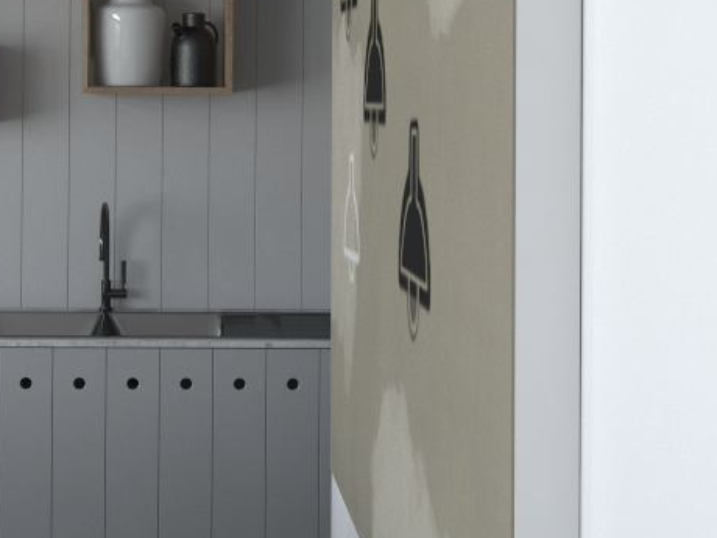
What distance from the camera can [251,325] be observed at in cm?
427

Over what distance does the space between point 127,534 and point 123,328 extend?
0.68m

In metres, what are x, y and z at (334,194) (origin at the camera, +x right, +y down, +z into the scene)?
(-0.04, -0.13, 2.43)

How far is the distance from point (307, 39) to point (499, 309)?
3.35 meters

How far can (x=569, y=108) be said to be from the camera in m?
1.18

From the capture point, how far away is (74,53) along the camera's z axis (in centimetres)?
438

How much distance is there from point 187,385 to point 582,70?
350cm

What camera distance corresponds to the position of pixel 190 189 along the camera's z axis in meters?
4.49

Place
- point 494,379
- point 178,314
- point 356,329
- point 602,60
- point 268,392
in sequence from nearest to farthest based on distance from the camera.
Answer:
point 602,60, point 494,379, point 356,329, point 268,392, point 178,314

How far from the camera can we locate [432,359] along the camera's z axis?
1.55m

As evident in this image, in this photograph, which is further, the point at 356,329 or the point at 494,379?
the point at 356,329

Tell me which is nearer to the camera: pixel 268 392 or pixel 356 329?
pixel 356 329

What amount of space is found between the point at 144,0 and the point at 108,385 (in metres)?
1.19

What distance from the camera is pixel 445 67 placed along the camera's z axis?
145cm

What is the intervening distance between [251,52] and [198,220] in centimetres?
58

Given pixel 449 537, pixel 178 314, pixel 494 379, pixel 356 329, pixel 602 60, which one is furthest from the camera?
pixel 178 314

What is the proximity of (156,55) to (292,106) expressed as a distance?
20.3 inches

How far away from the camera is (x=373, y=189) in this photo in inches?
77.5

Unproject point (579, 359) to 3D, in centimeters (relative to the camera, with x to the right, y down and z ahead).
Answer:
(18, 7, 121)

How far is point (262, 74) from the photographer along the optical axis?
4472 mm

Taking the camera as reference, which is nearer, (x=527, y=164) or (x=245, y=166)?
(x=527, y=164)

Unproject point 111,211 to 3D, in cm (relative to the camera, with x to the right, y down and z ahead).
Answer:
(-80, -18, 446)

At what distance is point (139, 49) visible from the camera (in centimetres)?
416
